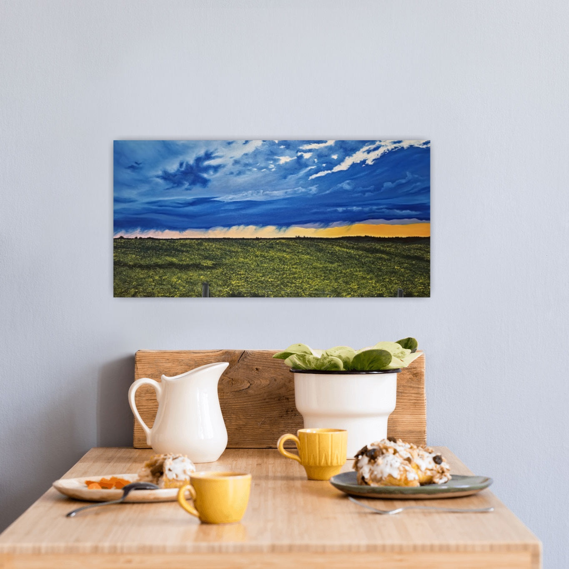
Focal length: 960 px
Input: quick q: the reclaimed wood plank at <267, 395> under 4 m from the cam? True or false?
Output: True
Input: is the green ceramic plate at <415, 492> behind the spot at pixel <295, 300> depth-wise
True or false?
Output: False
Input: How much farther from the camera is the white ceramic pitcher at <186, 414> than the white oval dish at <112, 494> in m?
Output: Approximately 0.22 m
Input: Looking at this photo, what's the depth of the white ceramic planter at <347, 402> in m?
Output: Approximately 1.51 m
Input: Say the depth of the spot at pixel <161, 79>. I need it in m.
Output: Approximately 1.72 m
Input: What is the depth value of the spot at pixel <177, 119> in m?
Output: Approximately 1.72 m
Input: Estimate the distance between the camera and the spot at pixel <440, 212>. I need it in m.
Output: Approximately 1.72 m
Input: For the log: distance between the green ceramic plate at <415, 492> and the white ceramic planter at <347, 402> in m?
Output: Approximately 0.27 m
